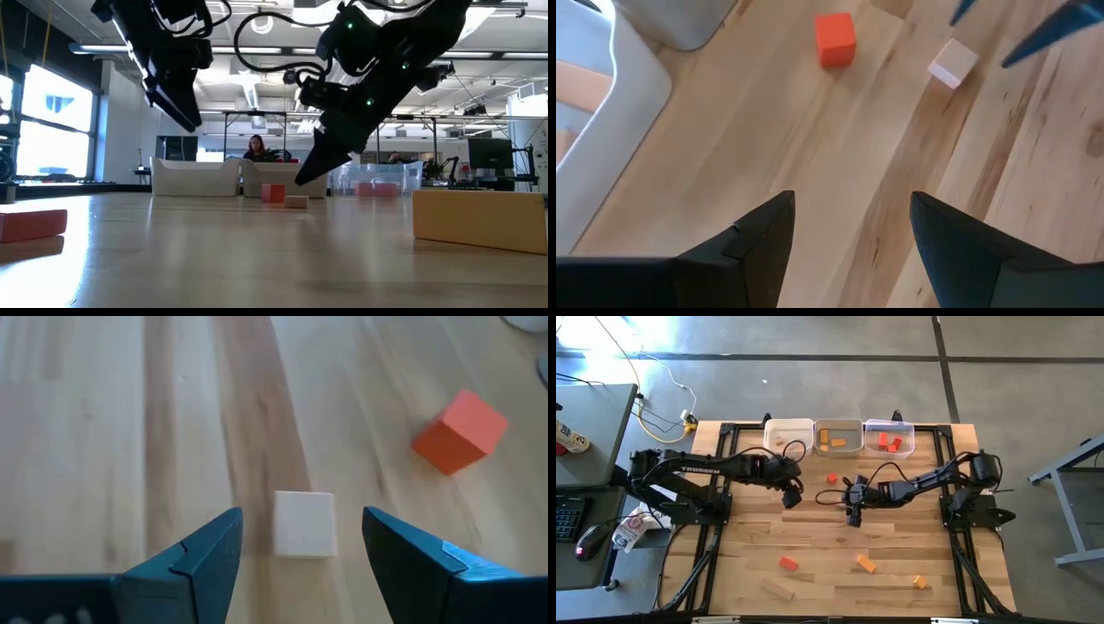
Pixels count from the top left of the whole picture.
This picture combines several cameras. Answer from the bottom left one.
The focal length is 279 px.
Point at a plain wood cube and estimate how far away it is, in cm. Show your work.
Position in the image: (303, 522)
Opposite edges: (305, 492), (305, 557)
Apparent span = 557 - 492 = 65 px
Actual span ~ 3.1 cm
Distance = focal length * actual span / apparent span = 279 * 3.1 / 65 = 13.3 cm
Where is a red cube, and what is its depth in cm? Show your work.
Position in the image: (460, 431)
Opposite edges: (440, 415), (482, 456)
Apparent span = sqrt((482 - 440)**2 + (456 - 415)**2) = 59 px
Actual span ~ 3.0 cm
Distance = focal length * actual span / apparent span = 279 * 3.0 / 59 = 14.2 cm
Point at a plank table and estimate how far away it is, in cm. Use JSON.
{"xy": [102, 444], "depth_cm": 15.0}
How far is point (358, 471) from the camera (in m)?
0.16
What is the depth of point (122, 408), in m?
0.16
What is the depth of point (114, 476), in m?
0.14
